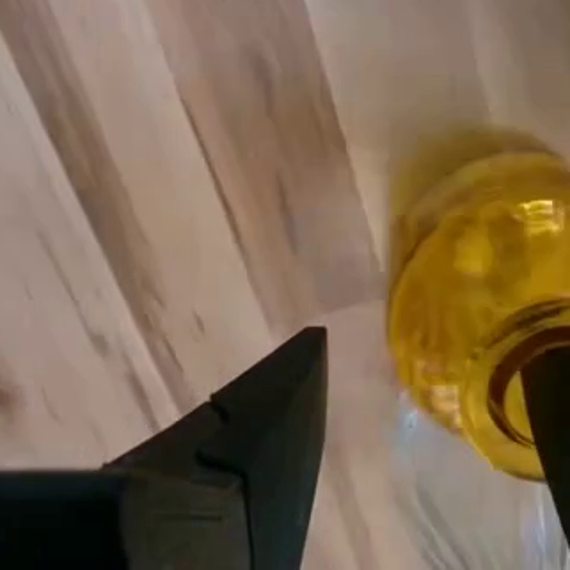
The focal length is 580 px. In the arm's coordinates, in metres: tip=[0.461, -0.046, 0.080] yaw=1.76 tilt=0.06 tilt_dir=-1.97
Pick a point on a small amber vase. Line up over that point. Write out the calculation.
Small amber vase: pixel (530, 331)
Going straight down, the gripper lands at: (417, 226)
Gap right in the image ≈ 0.018 m
Gap up in the image ≈ 0.006 m (measured parallel to the ground, though from here the point appears below the landing spot)
Image right, in the arm's axes = (cos(yaw), sin(yaw)) = (cos(1.76), sin(1.76)) = (-0.188, 0.982)
Image up, in the arm's axes = (-sin(yaw), cos(yaw)) = (-0.982, -0.188)
Move = gap right * image right + gap up * image up = 0.018 * (-0.188, 0.982) + 0.006 * (-0.982, -0.188) = (-0.009, 0.017) m
Goal = tip + move = (0.461, -0.046) + (-0.009, 0.017) = (0.452, -0.029) m
Distance to move = sqrt((-0.009)^2 + 0.017^2) = 0.019 m
Lined up already (within 0.02 m)? 0.019 < 0.02, so yes
